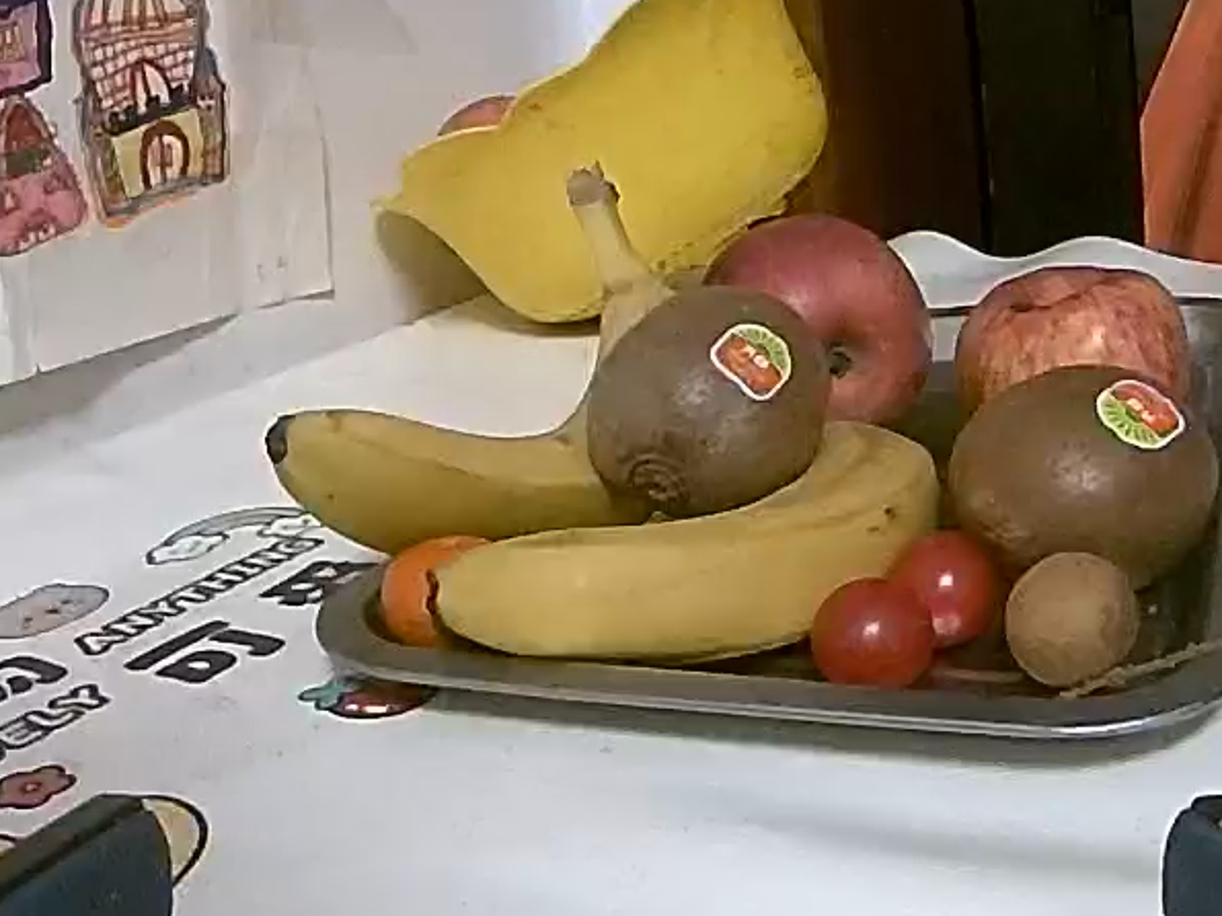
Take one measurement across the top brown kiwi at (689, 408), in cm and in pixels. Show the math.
Real size: about 6.3 cm
Endpoints: (590, 458), (820, 344)
Size in the image = sqrt((820 - 590)^2 + (458 - 344)^2) = 257 px
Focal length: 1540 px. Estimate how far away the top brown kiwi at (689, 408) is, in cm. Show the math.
Distance from the camera = focal length * real size / size in the image = 1540 * 6.3 / 257 = 37.8 cm
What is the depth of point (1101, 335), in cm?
37.6
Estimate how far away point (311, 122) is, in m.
0.670
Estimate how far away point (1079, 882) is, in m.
0.237
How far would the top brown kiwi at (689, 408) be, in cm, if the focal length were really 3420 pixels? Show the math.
Distance from the camera = focal length * real size / size in the image = 3420 * 6.3 / 257 = 83.8 cm
